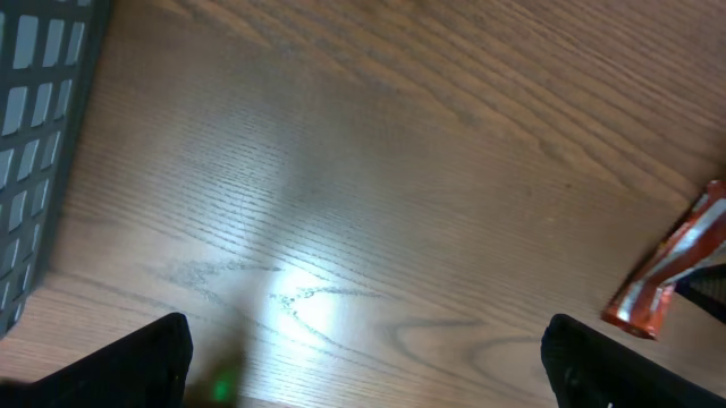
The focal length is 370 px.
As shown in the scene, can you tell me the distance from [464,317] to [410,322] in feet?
0.19

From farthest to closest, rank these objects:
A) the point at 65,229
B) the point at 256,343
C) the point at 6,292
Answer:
the point at 256,343 → the point at 65,229 → the point at 6,292

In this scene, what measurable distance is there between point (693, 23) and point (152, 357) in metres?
0.43

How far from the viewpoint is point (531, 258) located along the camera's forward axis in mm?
371

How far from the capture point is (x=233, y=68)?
28.3 centimetres

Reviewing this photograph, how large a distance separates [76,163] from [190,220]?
0.317ft

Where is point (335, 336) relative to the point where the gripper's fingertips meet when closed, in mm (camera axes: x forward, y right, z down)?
(284, -30, 101)

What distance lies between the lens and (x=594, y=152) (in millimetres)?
338

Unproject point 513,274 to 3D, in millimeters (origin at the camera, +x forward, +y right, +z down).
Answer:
(376, 151, 71)

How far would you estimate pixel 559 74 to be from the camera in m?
0.31

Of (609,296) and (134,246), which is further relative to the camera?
(609,296)

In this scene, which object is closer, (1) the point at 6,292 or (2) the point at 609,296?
(1) the point at 6,292

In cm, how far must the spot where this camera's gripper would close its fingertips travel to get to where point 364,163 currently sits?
23.5

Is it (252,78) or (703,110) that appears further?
(703,110)

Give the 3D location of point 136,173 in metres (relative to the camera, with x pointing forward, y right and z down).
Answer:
(0.303, -0.190, -0.026)

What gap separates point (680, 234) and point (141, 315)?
543 mm

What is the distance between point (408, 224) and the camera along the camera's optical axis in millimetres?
344

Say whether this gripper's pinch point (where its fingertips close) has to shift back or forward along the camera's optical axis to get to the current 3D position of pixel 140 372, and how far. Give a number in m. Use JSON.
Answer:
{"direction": "back", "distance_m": 0.018}

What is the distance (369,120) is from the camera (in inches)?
12.09

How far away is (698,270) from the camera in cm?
34.5

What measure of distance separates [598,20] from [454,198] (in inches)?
7.32

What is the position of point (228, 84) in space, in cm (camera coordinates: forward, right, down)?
(28.6, -10.7, -9.4)

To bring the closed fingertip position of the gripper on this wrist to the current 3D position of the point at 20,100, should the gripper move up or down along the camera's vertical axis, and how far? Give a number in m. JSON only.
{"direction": "up", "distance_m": 0.089}

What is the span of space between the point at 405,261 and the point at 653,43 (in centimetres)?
28.5

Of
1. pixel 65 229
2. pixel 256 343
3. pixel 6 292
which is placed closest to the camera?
pixel 6 292

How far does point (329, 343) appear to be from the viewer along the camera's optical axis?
382mm

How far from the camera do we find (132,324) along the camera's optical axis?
35.1 centimetres
